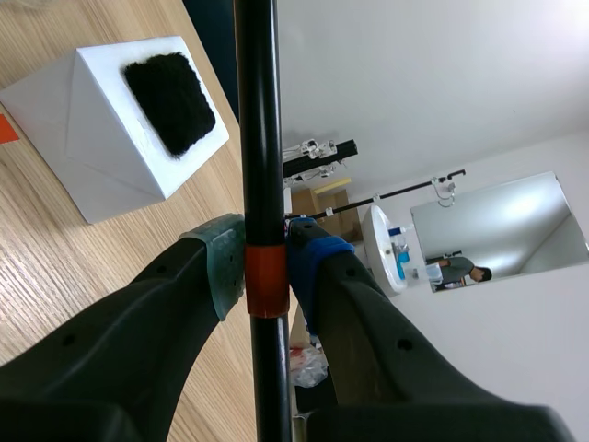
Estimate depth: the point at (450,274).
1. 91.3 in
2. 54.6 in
1. 91.3 in

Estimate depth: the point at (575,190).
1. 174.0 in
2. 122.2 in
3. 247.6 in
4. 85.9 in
4. 85.9 in

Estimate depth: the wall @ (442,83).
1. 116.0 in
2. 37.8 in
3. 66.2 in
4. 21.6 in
3. 66.2 in

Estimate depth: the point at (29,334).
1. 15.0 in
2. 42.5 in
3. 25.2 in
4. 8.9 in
4. 8.9 in

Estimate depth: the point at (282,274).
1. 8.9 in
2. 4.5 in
2. 4.5 in

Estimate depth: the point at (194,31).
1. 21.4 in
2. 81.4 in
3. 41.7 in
1. 21.4 in

